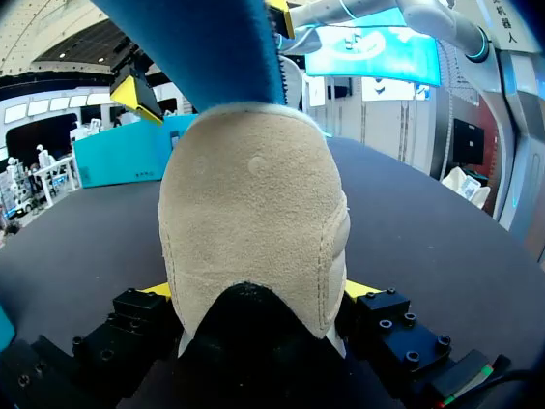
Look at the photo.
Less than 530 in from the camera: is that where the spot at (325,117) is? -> Yes.
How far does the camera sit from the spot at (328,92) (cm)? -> 516.8 cm.
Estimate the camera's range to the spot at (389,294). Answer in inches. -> 2.8 in.
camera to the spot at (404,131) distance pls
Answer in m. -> 3.060 m.
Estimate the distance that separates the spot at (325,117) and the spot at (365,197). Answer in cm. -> 602.7 cm.
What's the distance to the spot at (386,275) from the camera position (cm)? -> 14.8 cm.
